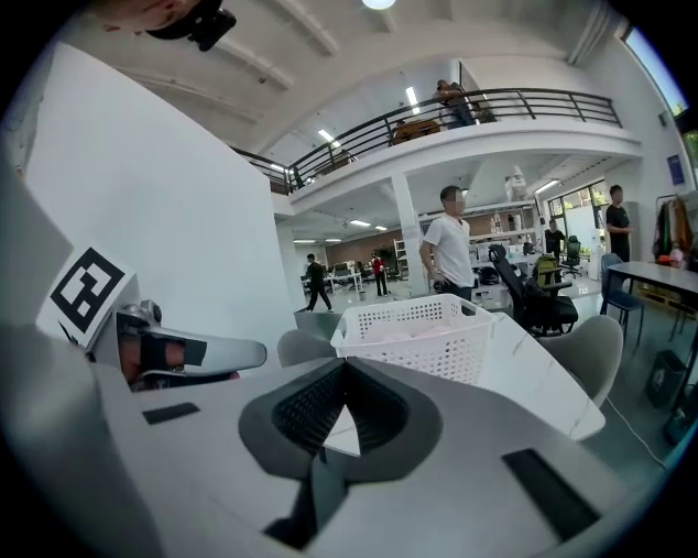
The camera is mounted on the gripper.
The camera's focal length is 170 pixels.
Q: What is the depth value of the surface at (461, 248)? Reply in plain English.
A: Estimated at 1.23 metres.
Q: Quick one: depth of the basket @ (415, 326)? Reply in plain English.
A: Its depth is about 0.57 metres.
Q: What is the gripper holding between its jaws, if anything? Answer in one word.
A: Nothing
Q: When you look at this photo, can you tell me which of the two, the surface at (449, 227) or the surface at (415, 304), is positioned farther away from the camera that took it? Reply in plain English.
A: The surface at (449, 227) is further away.
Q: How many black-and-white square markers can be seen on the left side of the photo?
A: There is one black-and-white square marker.
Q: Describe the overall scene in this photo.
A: A wide fisheye view shows a large indoor workspace with white walls, desks, chairs and an upper level behind a dark railing. A white plastic basket sits on a white table in front of the gripper. Several people are standing or walking around in the background.
